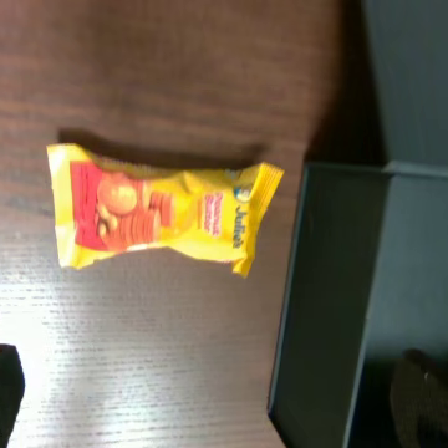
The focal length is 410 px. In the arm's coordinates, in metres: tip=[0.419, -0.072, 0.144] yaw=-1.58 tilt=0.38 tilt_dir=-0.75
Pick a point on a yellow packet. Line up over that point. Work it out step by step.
Yellow packet: at (131, 207)
Where the gripper would land: (142, 248)
Offset right in the image ≈ -0.005 m
Offset up in the image ≈ 0.021 m
Image right, in the arm's axes = (cos(yaw), sin(yaw)) = (cos(-1.58), sin(-1.58)) = (-0.009, -1.000)
Image up, in the arm's axes = (-sin(yaw), cos(yaw)) = (1.000, -0.009)
Move = offset right * image right + offset up * image up = -0.005 * (-0.009, -1.000) + 0.021 * (1.000, -0.009) = (0.021, 0.005) m
Target = tip + move = (0.419, -0.072) + (0.021, 0.005) = (0.440, -0.067) m
Distance to move = sqrt(0.021^2 + 0.005^2) = 0.022 m
Already lined up (within 0.02 m)? 0.022 >= 0.02, so no
